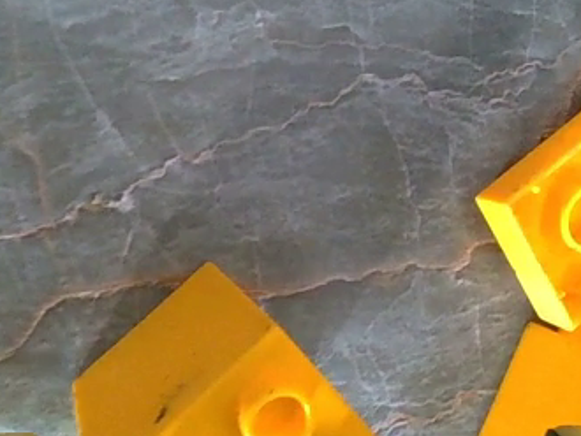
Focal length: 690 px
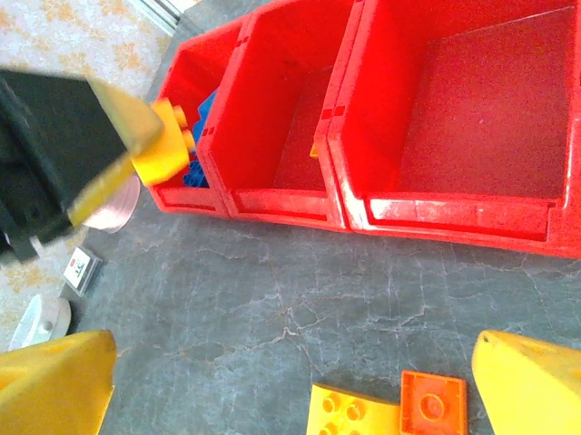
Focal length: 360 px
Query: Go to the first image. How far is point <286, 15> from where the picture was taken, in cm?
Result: It's about 12.1 cm away.
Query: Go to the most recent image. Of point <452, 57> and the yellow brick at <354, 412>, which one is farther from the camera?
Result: My answer is point <452, 57>.
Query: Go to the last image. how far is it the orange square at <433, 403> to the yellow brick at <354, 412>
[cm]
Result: They're about 4.3 cm apart.
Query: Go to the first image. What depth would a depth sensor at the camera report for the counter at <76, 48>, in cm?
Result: About 11.0 cm from the camera.
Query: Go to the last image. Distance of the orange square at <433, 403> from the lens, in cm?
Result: 18.7 cm from the camera.
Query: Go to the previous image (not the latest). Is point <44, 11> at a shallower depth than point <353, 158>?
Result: Yep
